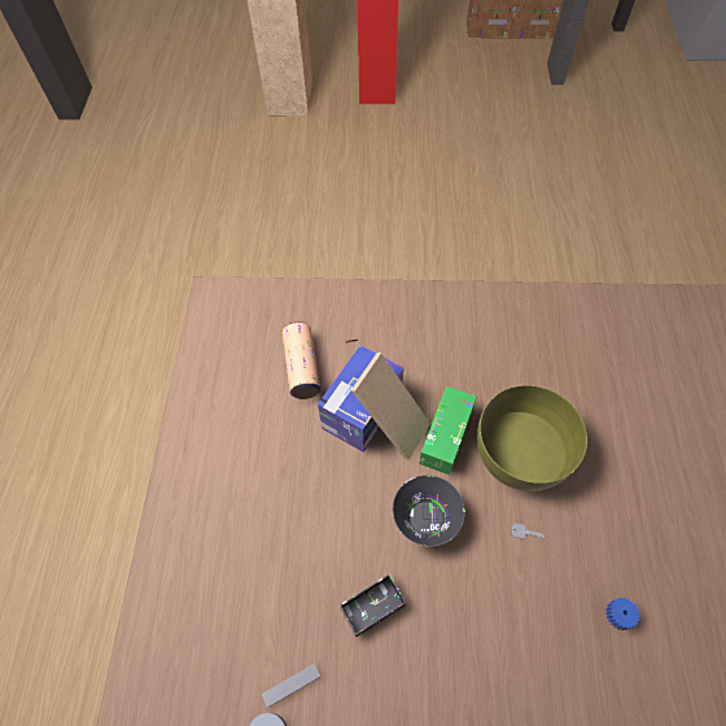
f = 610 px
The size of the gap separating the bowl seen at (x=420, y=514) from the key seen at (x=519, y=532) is 9.1 centimetres.
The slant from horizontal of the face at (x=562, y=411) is 83°.
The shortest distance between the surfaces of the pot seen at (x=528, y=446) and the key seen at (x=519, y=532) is 5.2 centimetres.
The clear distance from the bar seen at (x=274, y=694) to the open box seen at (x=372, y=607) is 6.6 centimetres.
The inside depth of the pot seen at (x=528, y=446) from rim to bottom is 7.4 centimetres.
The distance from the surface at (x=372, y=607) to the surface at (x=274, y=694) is 17.7 centimetres.
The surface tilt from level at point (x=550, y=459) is 0°.
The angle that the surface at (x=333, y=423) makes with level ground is 90°.
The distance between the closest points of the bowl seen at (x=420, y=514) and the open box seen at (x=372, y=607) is 5.7 centimetres.
